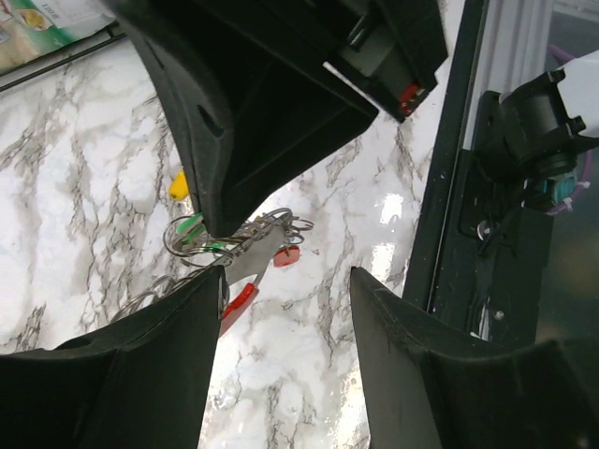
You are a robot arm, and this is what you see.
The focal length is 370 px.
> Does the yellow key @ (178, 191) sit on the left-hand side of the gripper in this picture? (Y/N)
Y.
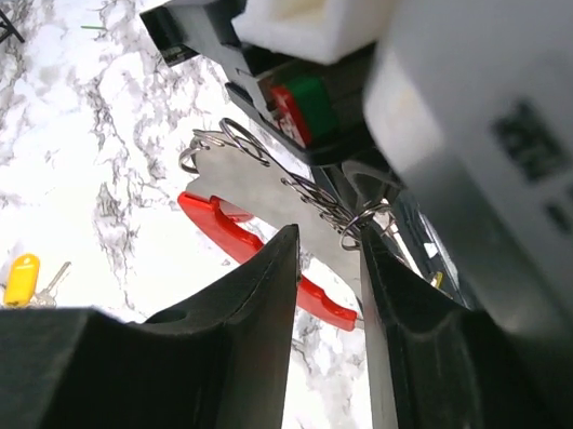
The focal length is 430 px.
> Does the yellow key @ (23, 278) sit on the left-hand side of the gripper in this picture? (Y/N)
Y.
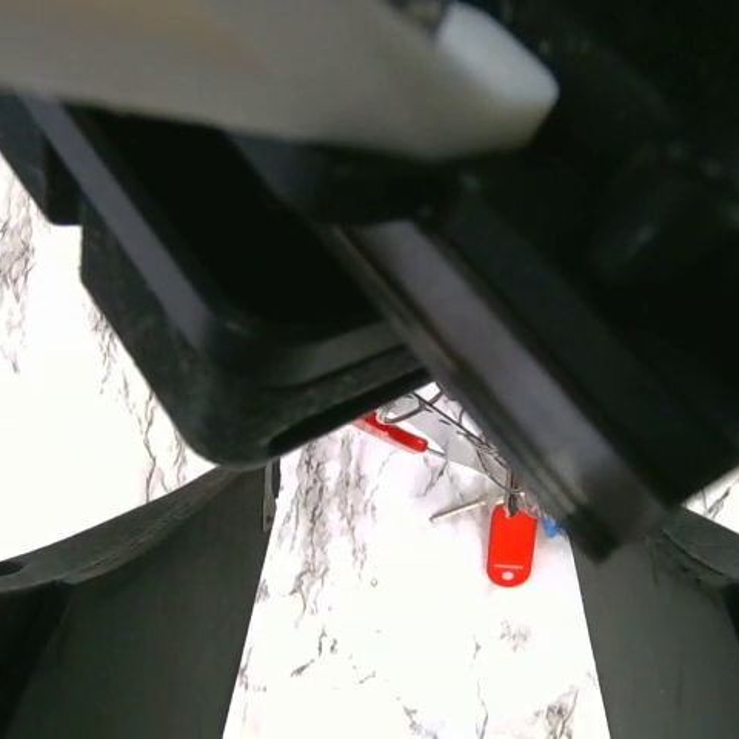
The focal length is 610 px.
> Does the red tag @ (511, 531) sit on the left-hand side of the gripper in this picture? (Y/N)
N.
